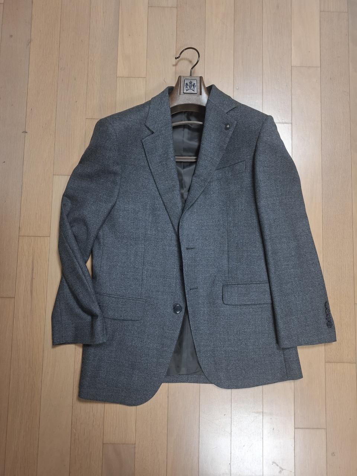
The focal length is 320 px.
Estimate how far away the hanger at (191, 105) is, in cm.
76.6
